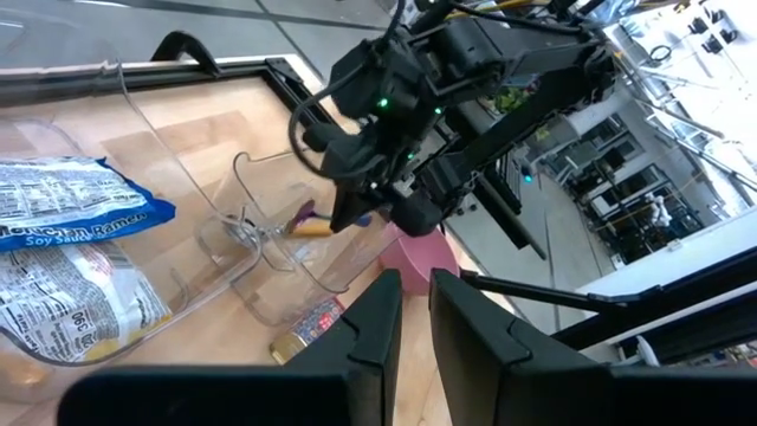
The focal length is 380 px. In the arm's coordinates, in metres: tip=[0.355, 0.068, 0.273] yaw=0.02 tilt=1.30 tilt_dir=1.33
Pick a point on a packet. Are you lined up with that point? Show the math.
Packet: pixel (72, 202)
Going straight down, the gripper lands: below the picture
Error right in the picture ~ -0.112 m
Error up in the picture ~ 0.143 m
Picture right, in the arm's axes = (cos(yaw), sin(yaw)) = (cos(0.02), sin(0.02)) = (1.000, 0.020)
Picture up, in the arm's axes = (-sin(yaw), cos(yaw)) = (-0.020, 1.000)
Move = error right * picture right + error up * picture up = -0.112 * (1.000, 0.020) + 0.143 * (-0.020, 1.000) = (-0.115, 0.141) m
Goal = tip + move = (0.355, 0.068) + (-0.115, 0.141) = (0.240, 0.209) m
Length of the move = sqrt((-0.115)**2 + 0.141**2) = 0.182 m
Lined up (within 0.02 m)? 0.182 >= 0.02, so no
